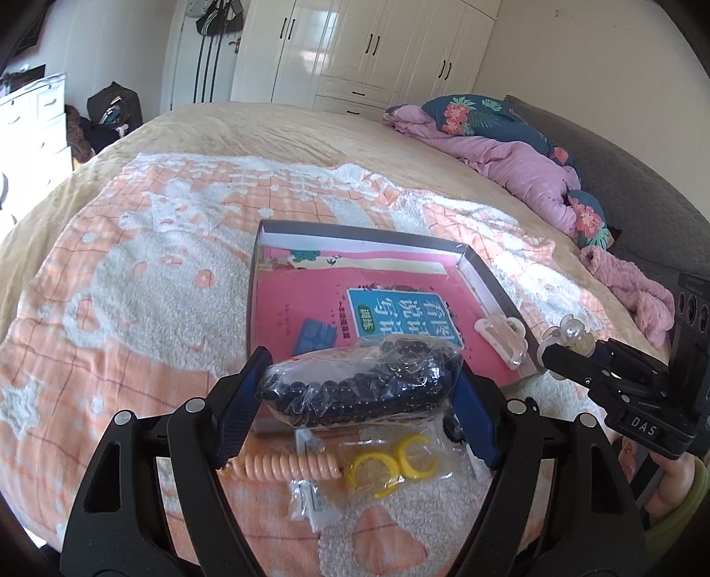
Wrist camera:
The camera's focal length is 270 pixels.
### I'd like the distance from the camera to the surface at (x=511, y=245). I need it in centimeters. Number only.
52.7

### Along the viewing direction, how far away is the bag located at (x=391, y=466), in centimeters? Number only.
16.4

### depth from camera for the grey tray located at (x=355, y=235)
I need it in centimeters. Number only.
34.2

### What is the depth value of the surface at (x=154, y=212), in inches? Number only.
12.2

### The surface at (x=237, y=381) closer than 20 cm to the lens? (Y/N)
Y.

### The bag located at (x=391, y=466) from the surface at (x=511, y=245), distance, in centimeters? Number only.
53.0

